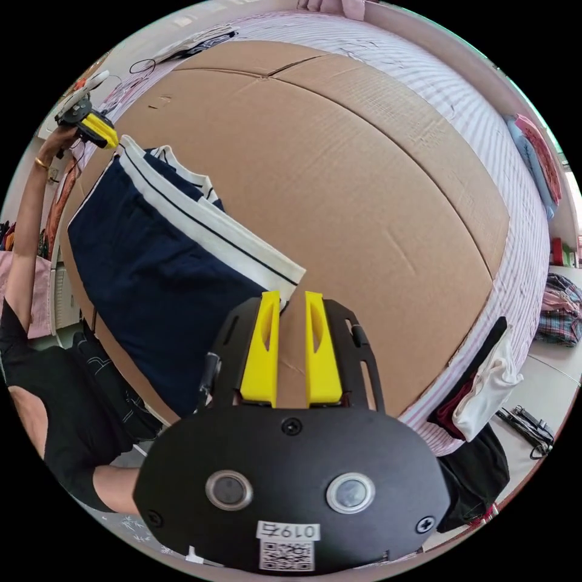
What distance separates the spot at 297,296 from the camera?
about 16.3 cm
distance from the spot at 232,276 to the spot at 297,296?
about 6.6 cm
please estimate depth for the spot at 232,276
about 15.4 cm
